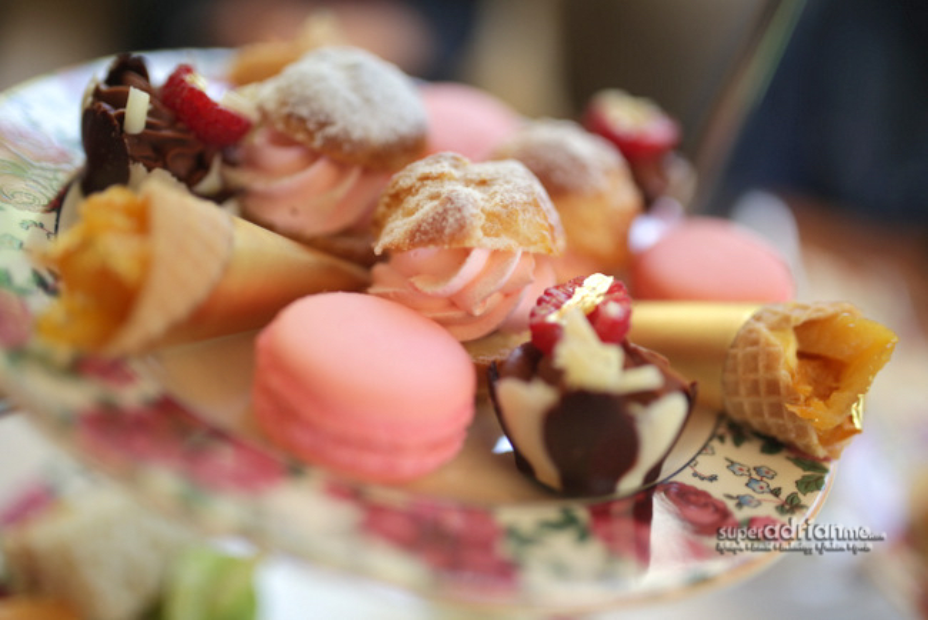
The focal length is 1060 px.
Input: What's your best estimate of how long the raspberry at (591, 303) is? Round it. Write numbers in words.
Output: Two centimetres
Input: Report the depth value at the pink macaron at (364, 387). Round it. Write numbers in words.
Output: Nineteen centimetres
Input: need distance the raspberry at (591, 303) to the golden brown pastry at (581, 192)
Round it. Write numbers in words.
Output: Eight centimetres
